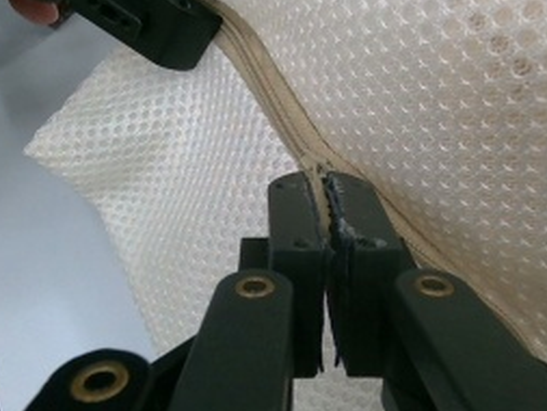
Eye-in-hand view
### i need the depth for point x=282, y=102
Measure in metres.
The depth is 0.141 m.

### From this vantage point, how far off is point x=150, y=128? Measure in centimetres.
I'd estimate 18.4 cm.

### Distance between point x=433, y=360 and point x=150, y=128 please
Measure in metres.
approx 0.152 m

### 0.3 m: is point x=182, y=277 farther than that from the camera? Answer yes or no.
No

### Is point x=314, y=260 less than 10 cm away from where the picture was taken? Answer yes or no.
Yes

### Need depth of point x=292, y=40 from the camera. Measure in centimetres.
14.2 cm.

